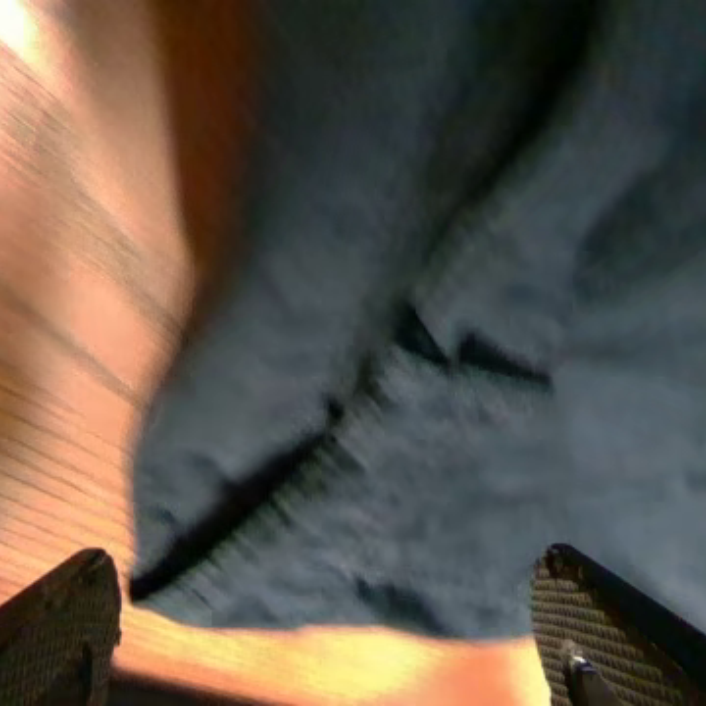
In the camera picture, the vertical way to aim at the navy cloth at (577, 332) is up.
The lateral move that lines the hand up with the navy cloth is 5.4 centimeters to the right.
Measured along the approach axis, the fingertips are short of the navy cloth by 5.3 centimeters.
